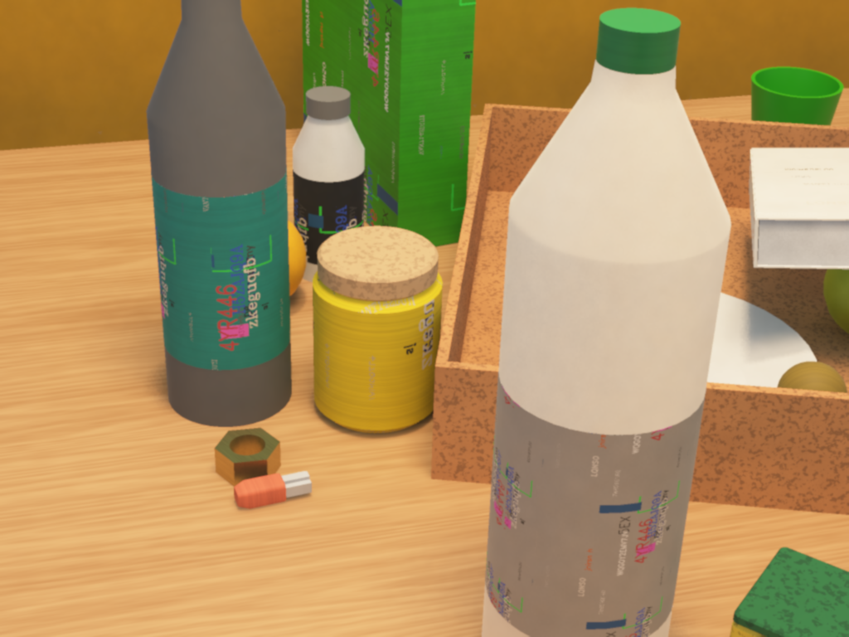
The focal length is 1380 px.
Operator: Kindly provide the distance between the plug at pixel x=271, y=489 and the jar at pixel x=375, y=328.
Robot: about 4.2 inches
Operator: Distance between the surface at x=566, y=571 and the bottle at pixel x=604, y=352 please
Robot: about 4.3 inches
Operator: Tell me how far into the scene the surface at x=505, y=624 sits, measured from the camera.
Robot: about 24.6 inches
Operator: From where this photo was taken, how far away is the surface at x=717, y=355?
Robot: about 35.3 inches
Operator: Estimate how far from the lens the bottle at pixel x=604, y=352 is.
Robot: about 21.0 inches
Operator: does the plug at pixel x=271, y=489 sit further than 10 inches away from the lens
True or false?
Robot: true
